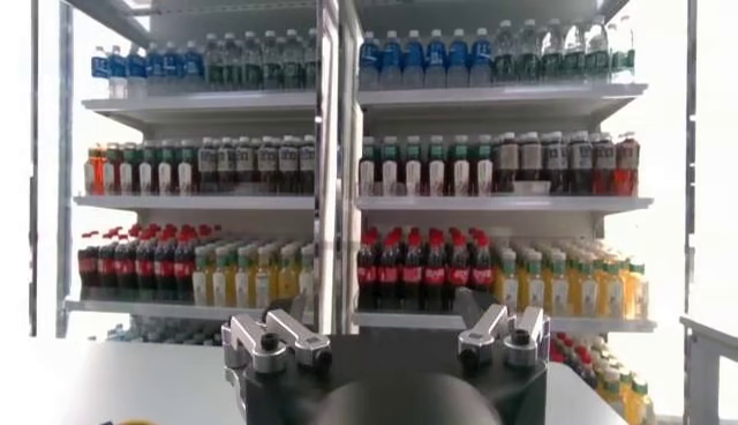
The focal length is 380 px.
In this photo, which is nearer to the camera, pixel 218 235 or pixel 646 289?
pixel 646 289

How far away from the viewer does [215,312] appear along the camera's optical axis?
3.986 ft

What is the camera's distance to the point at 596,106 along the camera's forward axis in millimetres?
1280

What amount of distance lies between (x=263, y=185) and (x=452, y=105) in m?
0.673

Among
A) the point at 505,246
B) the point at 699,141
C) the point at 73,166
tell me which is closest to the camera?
the point at 699,141

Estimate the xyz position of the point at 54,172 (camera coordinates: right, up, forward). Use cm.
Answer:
(-170.1, 23.7, 202.6)

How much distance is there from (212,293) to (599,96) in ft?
4.460

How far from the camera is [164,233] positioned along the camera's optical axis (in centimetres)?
136.2

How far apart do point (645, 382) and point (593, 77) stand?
2.975ft

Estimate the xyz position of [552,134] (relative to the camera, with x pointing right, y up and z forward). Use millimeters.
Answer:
(551, 252, 1165)

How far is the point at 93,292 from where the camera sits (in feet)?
4.282

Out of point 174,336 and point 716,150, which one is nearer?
point 716,150

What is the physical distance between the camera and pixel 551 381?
57.8 cm

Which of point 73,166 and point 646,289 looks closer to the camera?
point 646,289

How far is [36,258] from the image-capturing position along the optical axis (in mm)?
1223

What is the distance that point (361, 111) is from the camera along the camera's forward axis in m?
1.262

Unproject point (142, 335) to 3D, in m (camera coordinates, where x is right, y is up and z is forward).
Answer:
(-0.820, -0.420, 1.349)

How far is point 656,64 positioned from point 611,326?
36.46 inches

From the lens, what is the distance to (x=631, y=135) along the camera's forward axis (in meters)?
1.130

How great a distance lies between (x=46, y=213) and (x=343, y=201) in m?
1.868

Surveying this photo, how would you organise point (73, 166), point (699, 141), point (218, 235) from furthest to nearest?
1. point (73, 166)
2. point (218, 235)
3. point (699, 141)

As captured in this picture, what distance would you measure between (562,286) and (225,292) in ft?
3.408

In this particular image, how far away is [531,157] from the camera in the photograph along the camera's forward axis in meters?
1.160
